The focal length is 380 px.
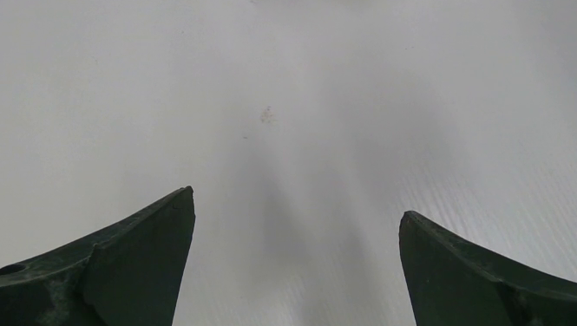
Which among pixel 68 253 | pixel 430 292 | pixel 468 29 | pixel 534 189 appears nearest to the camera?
pixel 68 253

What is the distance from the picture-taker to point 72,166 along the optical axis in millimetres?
284

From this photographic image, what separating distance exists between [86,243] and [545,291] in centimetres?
10.4

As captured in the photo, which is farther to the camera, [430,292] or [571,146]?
[571,146]

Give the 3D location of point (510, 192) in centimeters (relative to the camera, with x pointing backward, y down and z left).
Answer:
(-22.5, 1.8, -13.7)

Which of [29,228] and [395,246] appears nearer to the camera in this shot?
[395,246]

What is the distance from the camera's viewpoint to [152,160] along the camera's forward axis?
273 millimetres

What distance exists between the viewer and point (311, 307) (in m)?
0.232

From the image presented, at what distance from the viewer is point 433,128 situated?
0.242 meters

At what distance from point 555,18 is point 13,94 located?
40.6 centimetres

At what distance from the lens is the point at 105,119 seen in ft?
0.945

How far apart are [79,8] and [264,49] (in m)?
0.166

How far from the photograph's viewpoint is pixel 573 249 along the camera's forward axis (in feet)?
0.696

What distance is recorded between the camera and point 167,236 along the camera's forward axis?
124 millimetres

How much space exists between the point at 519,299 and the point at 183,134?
24.3 centimetres

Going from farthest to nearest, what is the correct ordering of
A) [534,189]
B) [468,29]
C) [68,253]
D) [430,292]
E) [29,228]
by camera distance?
1. [29,228]
2. [468,29]
3. [534,189]
4. [430,292]
5. [68,253]

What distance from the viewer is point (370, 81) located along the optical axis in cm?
25.7

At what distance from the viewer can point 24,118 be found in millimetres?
302

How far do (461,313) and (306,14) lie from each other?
0.785ft

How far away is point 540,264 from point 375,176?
0.359 ft

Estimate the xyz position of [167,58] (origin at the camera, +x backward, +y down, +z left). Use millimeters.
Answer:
(-290, -79, 92)

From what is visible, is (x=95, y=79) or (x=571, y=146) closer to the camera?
(x=571, y=146)

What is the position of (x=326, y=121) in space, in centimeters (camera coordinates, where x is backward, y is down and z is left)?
(-25.6, -2.8, -2.6)
